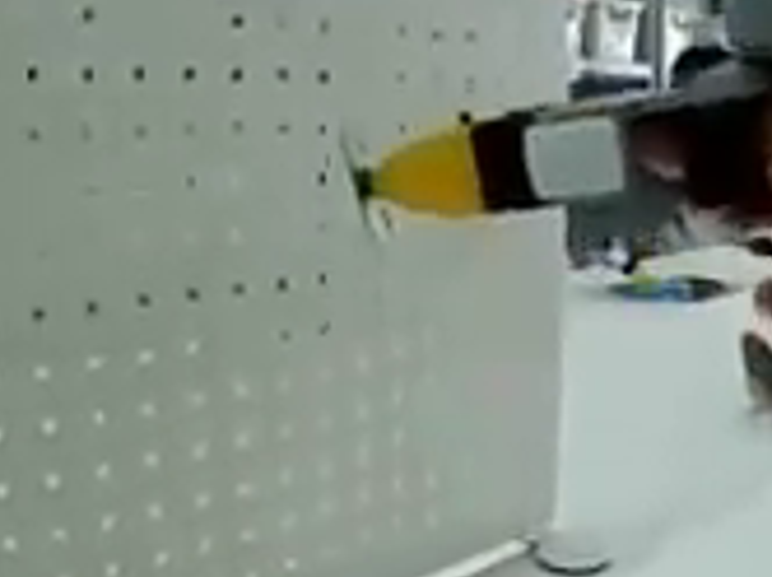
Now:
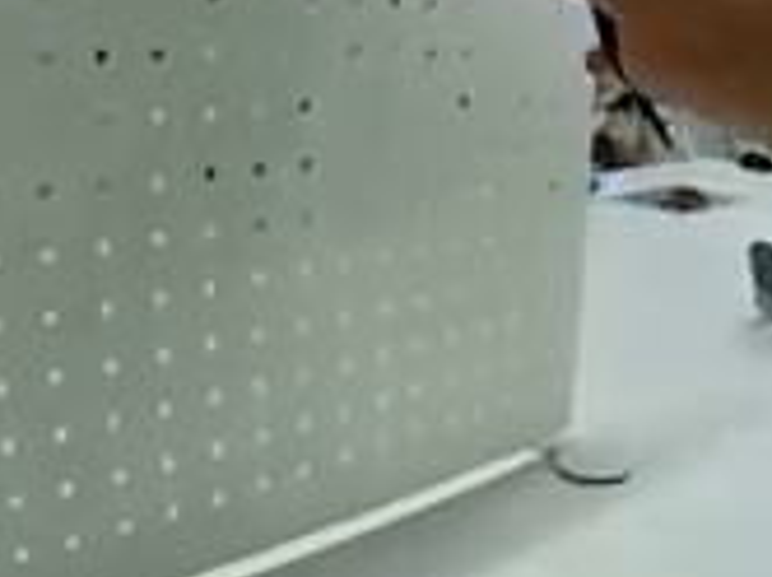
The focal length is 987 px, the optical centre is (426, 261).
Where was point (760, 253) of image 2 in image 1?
[750, 343]
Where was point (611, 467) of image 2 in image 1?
[592, 558]
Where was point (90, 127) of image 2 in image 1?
[81, 255]
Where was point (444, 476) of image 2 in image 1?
[430, 569]
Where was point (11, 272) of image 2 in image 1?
[11, 388]
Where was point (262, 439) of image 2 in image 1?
[248, 538]
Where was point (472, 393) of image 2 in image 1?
[454, 490]
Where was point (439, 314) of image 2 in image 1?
[419, 417]
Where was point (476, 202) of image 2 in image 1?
[452, 311]
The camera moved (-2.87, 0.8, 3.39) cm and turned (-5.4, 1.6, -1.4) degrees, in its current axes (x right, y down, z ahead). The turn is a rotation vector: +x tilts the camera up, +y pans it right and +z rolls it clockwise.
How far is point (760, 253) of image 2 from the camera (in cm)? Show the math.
Match in image 1: (750, 343)
Lens distortion: too large to triangulate
Estimated depth ≈ 90.2 cm
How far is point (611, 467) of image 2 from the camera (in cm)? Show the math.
Match in image 1: (592, 558)
Lens distortion: too large to triangulate
Estimated depth ≈ 61.1 cm
